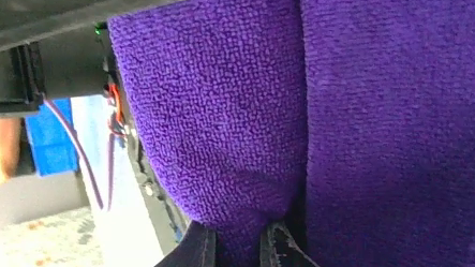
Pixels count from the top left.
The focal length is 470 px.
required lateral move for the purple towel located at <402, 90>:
right
